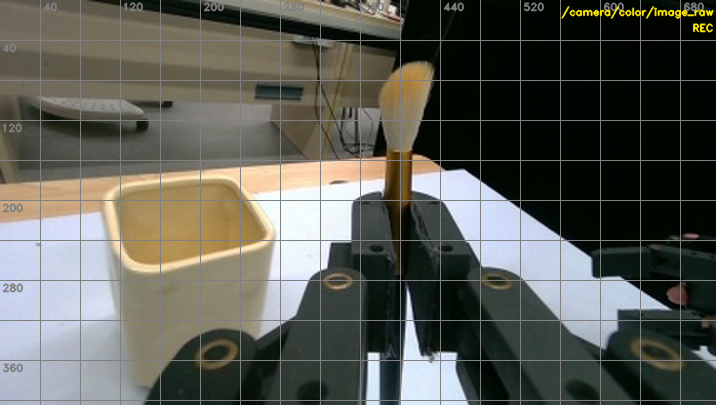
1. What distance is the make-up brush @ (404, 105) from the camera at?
9.4 cm.
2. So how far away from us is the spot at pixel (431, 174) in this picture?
61.5 cm.
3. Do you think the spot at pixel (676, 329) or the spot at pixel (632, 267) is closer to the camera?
The spot at pixel (676, 329).
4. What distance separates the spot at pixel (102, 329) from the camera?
25.2 cm.
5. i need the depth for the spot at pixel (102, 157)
139.9 cm.
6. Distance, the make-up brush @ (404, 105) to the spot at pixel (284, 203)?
35.6 cm.
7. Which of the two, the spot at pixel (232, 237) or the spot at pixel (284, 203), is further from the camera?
The spot at pixel (284, 203).
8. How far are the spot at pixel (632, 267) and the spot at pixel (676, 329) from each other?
7.5 cm.
